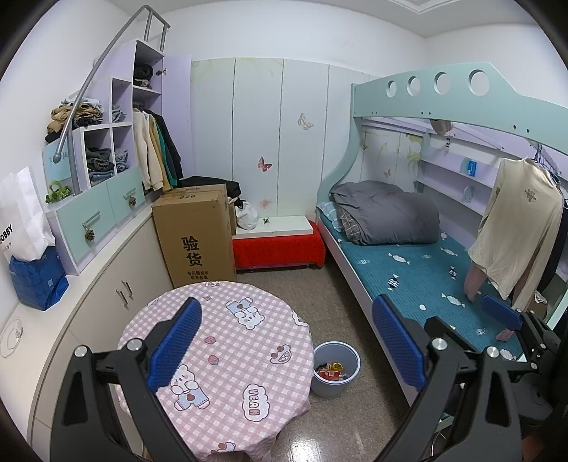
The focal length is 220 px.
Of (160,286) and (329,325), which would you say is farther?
(329,325)

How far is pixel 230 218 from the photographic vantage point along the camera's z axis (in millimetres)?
1646

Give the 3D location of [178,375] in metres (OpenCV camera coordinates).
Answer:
(-0.268, 0.340, 0.411)

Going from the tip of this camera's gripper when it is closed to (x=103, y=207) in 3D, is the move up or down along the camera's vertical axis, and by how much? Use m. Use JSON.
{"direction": "up", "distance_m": 0.183}

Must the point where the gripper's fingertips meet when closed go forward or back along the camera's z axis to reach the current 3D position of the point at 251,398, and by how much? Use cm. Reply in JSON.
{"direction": "forward", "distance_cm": 25.3}

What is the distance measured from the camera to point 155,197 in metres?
1.341

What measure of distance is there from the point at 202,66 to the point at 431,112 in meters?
1.715

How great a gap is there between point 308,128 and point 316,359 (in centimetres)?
173.2

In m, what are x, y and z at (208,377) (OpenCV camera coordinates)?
(-0.186, 0.335, 0.422)

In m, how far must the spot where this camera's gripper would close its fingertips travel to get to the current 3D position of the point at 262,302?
0.565

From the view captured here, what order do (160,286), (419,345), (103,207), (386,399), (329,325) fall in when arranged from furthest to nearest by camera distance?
(329,325) → (160,286) → (386,399) → (103,207) → (419,345)

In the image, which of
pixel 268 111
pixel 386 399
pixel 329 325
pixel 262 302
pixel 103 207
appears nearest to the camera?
pixel 262 302

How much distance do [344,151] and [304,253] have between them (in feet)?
3.277

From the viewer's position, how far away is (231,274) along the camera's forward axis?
4.916 feet

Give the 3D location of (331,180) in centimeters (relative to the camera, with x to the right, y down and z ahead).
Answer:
(41.2, -52.7, 194.2)

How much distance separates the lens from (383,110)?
1196 millimetres

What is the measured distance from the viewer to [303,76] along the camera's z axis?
1.480 metres

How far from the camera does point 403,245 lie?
1.529 metres

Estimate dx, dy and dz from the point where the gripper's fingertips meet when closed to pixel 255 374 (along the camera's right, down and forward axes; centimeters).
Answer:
(-7.3, 29.0, 31.2)

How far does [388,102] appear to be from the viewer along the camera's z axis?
1.116 meters

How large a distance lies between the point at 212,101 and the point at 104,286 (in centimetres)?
157.2

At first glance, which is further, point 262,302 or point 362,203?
point 362,203

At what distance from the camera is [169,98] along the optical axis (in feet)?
4.321

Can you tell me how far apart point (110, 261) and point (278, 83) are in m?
1.733

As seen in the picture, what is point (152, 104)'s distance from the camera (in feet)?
4.264

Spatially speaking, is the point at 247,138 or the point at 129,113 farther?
the point at 247,138

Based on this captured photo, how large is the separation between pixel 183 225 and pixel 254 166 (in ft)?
2.873
